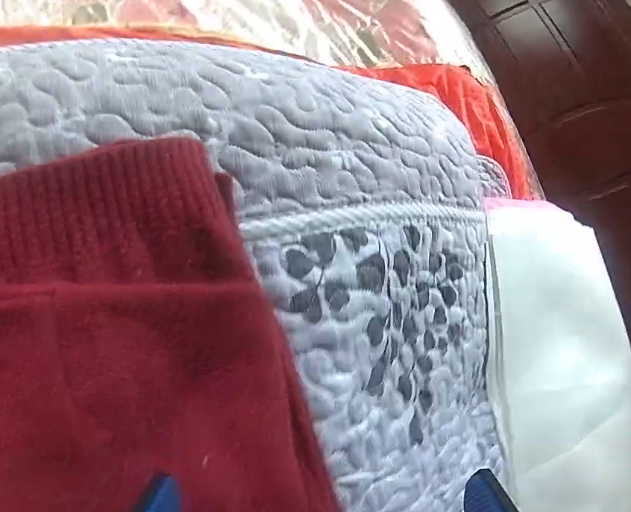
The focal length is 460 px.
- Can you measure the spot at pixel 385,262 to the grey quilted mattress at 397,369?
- 7 centimetres
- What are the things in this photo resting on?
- They are resting on a grey quilted cover with a dark leaf pattern.
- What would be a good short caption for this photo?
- Folded red knitwear on quilted bedding
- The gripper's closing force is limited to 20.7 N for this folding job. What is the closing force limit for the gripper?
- The gripper's closing force is limited to 20.7 N.
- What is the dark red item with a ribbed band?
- A folded knitted garment
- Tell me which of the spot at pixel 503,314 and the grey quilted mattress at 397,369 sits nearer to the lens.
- the grey quilted mattress at 397,369
